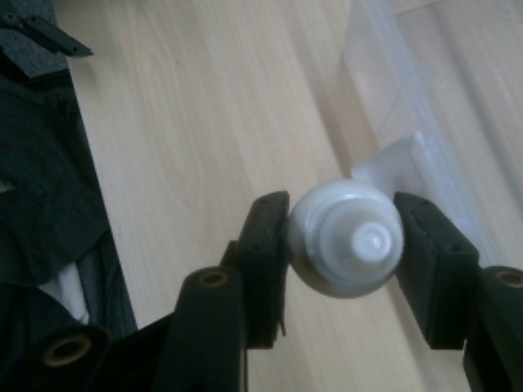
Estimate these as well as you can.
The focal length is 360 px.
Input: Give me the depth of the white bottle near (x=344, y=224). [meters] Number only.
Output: 0.079
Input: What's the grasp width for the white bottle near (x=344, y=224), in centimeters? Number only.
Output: 2.7
